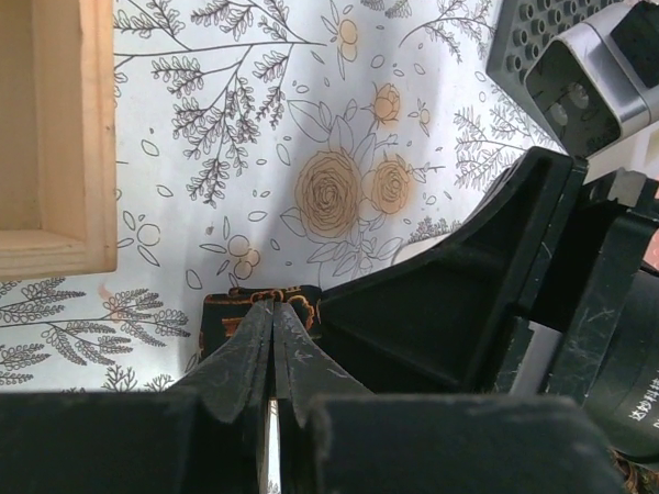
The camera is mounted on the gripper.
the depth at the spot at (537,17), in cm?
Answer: 29.8 centimetres.
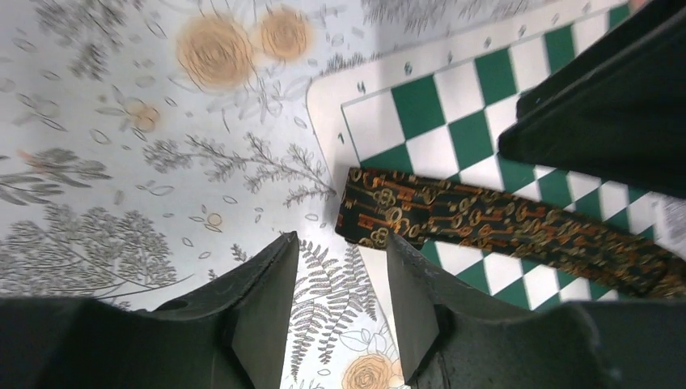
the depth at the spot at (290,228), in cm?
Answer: 21.8 centimetres.
